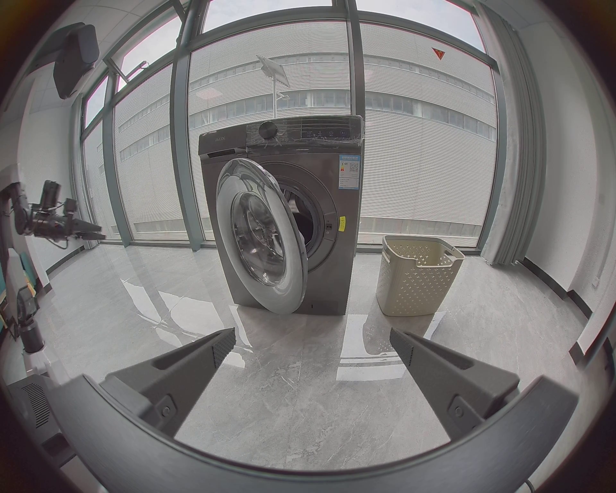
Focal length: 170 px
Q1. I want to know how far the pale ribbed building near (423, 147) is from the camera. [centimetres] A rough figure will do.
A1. 98

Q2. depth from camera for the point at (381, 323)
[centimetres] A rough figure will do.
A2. 72

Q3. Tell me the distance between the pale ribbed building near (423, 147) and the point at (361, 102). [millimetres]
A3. 569

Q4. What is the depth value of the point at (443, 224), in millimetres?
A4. 1251

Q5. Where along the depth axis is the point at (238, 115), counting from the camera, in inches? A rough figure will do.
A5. 41

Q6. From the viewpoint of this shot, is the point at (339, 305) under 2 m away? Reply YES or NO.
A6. YES

